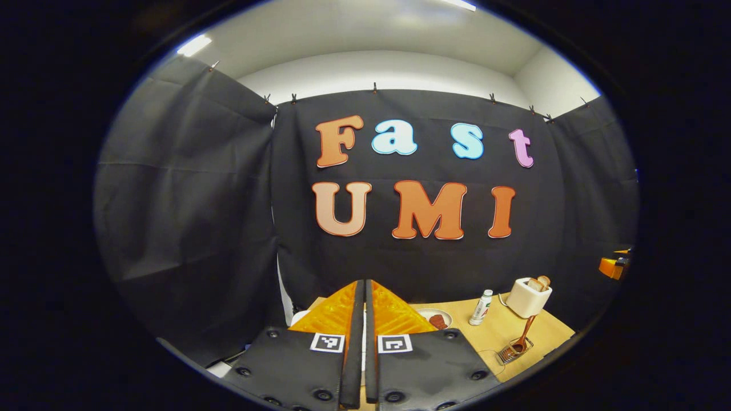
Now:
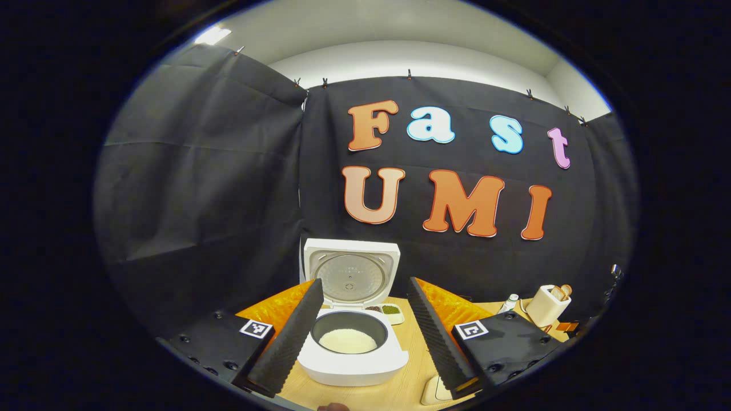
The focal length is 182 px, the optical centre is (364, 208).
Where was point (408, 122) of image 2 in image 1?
[372, 136]
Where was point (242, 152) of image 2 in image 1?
[217, 173]
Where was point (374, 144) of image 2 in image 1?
[342, 160]
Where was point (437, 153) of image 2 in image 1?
[401, 164]
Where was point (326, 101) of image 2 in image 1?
[295, 117]
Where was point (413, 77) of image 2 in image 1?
[378, 91]
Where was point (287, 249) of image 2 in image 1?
[266, 265]
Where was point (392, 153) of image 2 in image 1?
[359, 168]
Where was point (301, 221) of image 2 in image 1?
[276, 237]
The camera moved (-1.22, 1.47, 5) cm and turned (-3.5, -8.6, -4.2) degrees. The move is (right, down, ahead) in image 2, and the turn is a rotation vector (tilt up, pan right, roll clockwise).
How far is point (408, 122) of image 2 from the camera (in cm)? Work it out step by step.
Match in image 1: (372, 136)
Lens distortion: too large to triangulate
Estimated depth ≈ 81.2 cm
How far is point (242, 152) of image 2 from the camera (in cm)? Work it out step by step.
Match in image 1: (217, 173)
Lens distortion: too large to triangulate
Estimated depth ≈ 63.0 cm
